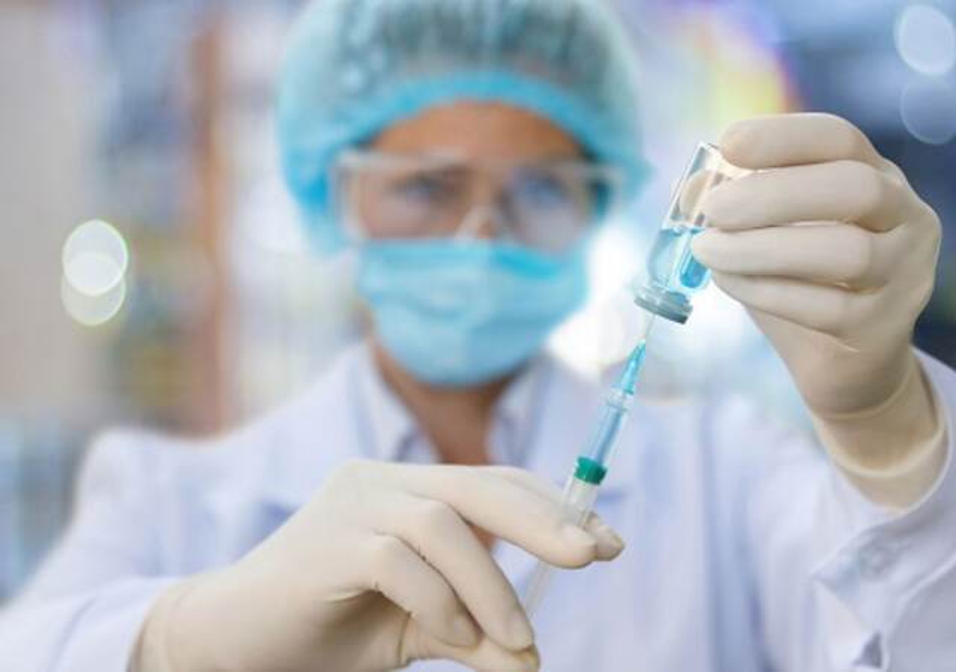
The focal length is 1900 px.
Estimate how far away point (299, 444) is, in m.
1.014
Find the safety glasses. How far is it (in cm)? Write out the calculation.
Location: (474, 199)
Edges: (336, 193), (617, 202)
Apparent size = sqrt((617 - 336)**2 + (202 - 193)**2) = 281 px
Physical size ~ 15.2 cm
Distance from the camera = focal length * physical size / apparent size = 1900 * 15.2 / 281 = 102.8 cm
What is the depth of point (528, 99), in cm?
102.0
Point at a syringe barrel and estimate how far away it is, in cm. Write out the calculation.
Location: (608, 427)
Edges: (599, 481), (622, 392)
Apparent size = sqrt((622 - 599)**2 + (481 - 392)**2) = 92 px
Physical size ~ 3.5 cm
Distance from the camera = focal length * physical size / apparent size = 1900 * 3.5 / 92 = 72.3 cm
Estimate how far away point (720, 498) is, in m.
0.981
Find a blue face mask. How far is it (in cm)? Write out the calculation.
Location: (466, 303)
Edges: (371, 306), (580, 303)
Apparent size = sqrt((580 - 371)**2 + (306 - 303)**2) = 209 px
Physical size ~ 11.3 cm
Distance from the camera = focal length * physical size / apparent size = 1900 * 11.3 / 209 = 102.7 cm
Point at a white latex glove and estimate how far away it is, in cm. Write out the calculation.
Location: (831, 275)
Edges: (771, 117), (914, 493)
Apparent size = sqrt((914 - 771)**2 + (493 - 117)**2) = 402 px
Physical size ~ 15.3 cm
Distance from the camera = focal length * physical size / apparent size = 1900 * 15.3 / 402 = 72.3 cm
